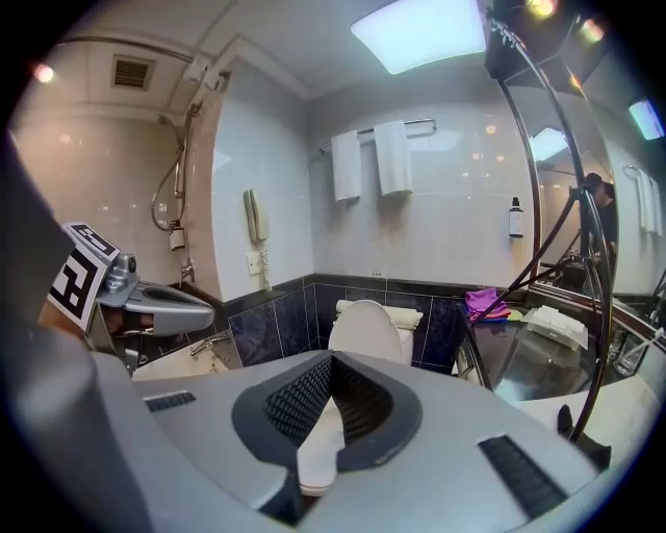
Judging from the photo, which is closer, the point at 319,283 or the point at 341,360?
the point at 341,360

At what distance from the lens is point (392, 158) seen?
0.561 m

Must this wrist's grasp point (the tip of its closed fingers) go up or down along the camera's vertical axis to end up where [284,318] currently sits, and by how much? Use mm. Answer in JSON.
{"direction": "down", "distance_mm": 187}

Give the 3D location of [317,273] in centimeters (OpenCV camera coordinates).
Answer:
(-10.2, 0.0, 99.3)

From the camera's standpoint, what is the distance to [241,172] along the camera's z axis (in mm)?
527

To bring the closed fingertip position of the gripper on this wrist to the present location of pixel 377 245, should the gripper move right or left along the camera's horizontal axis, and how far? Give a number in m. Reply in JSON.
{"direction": "right", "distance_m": 0.225}

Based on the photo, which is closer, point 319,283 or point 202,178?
point 202,178

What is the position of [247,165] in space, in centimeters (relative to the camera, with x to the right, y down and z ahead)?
(-36.7, -46.0, 53.9)

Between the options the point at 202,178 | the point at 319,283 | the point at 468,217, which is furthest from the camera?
the point at 319,283

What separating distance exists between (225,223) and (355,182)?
1.920 ft

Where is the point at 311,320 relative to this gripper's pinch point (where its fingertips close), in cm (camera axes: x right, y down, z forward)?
(-14.2, 26.0, 91.5)

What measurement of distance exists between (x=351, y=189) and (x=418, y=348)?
0.886m

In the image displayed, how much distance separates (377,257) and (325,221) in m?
0.369

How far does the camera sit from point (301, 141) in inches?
30.86

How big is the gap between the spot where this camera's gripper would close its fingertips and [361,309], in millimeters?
589

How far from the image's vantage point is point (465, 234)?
1.815 feet

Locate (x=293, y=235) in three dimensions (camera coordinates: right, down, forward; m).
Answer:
(-0.219, -0.206, 0.833)

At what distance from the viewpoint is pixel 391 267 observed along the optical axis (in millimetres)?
753

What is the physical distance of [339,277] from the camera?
3.002ft

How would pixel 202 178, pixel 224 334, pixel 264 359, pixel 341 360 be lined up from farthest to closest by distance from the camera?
pixel 264 359 → pixel 224 334 → pixel 202 178 → pixel 341 360

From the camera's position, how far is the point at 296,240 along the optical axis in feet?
2.783

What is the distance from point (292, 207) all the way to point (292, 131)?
0.473 meters

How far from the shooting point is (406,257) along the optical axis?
0.709 m

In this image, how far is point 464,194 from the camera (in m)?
0.519

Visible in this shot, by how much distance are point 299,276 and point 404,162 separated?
77.0 cm

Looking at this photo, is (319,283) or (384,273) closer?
(384,273)

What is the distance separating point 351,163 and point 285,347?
3.348 feet
